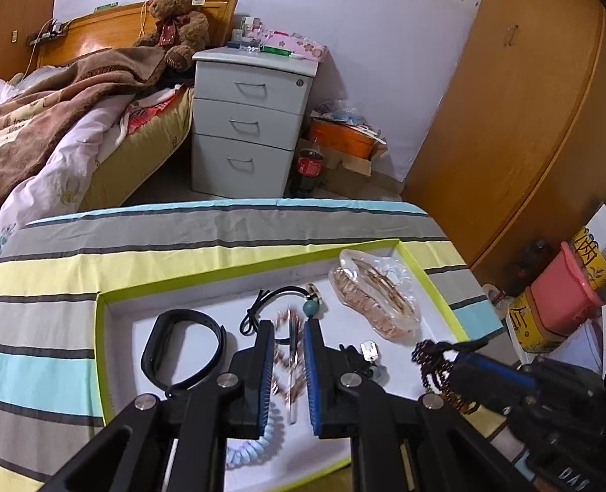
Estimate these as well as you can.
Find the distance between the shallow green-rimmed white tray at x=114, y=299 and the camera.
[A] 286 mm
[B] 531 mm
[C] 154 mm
C
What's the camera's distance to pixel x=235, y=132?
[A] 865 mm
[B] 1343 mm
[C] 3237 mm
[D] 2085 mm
A
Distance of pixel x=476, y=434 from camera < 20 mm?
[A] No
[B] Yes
A
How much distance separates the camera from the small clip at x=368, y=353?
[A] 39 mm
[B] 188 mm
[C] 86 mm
B
